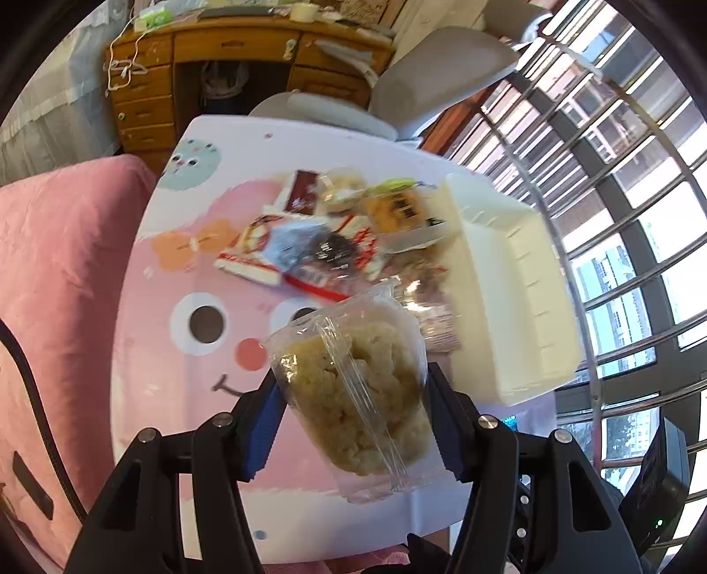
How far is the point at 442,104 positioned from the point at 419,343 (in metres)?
0.602

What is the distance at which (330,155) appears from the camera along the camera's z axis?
0.407 meters

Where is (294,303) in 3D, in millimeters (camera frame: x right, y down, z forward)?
(-64, 5, 299)

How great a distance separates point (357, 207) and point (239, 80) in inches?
50.90

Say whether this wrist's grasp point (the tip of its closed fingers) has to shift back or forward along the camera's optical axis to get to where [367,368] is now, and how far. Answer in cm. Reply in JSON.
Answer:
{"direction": "back", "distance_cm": 3.2}

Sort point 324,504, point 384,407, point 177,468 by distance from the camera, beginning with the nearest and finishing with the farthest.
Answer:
point 177,468, point 384,407, point 324,504

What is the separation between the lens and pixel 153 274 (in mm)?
255

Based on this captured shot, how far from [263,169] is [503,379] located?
47.7 centimetres

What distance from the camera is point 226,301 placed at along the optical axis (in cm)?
27.5

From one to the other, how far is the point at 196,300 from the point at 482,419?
11.29 inches

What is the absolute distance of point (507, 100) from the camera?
562 mm

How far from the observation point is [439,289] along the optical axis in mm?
324

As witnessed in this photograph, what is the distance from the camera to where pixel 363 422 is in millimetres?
94

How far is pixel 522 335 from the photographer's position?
0.402m

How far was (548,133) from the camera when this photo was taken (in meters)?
0.468

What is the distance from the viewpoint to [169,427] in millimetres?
208

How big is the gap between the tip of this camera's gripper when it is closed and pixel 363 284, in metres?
0.207

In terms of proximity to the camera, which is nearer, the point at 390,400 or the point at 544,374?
the point at 390,400

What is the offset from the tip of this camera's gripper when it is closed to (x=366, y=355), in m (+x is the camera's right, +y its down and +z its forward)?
(0.006, -0.014, -0.030)

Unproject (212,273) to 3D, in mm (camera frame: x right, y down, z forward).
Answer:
(-158, -30, 280)

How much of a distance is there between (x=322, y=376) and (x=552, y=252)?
489 mm

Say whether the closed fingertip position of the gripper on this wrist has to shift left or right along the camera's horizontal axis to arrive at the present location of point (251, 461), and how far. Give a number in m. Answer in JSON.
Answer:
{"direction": "left", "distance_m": 0.029}

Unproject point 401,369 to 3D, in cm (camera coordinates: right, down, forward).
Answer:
(1.9, 2.7, 10.1)

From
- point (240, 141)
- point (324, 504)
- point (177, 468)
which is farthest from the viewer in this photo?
point (240, 141)

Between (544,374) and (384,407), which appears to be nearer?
(384,407)

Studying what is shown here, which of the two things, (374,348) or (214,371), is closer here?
(374,348)

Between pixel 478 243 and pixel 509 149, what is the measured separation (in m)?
0.420
